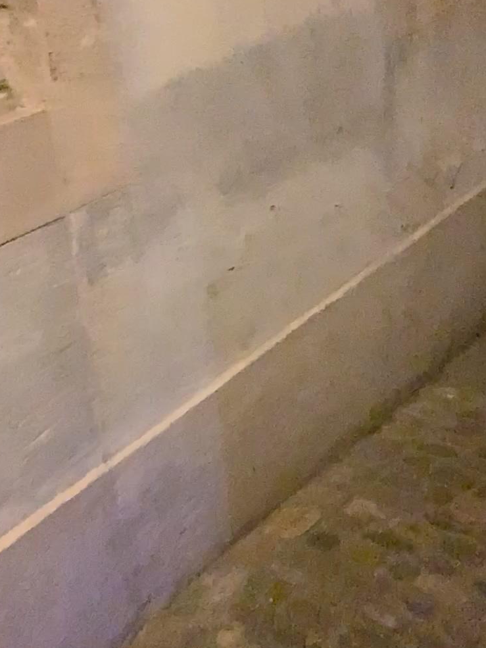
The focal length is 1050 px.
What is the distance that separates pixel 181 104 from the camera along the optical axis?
1.78 metres

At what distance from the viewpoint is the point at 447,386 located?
279 centimetres

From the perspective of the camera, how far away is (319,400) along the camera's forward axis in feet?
7.68

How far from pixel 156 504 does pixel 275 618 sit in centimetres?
30

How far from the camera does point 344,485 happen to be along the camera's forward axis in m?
2.34

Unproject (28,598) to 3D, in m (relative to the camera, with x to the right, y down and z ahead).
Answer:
(-0.34, 0.43, 1.63)

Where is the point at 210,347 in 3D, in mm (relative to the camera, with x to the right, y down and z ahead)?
(-60, 43, 1972)

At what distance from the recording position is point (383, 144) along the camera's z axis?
242cm

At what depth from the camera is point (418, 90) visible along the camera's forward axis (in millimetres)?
2540

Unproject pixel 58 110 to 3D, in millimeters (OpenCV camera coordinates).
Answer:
(-269, -311, 1535)

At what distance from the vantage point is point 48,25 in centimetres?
149

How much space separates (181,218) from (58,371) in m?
0.37

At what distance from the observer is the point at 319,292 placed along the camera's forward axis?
7.45ft

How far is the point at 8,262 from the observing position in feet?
4.92
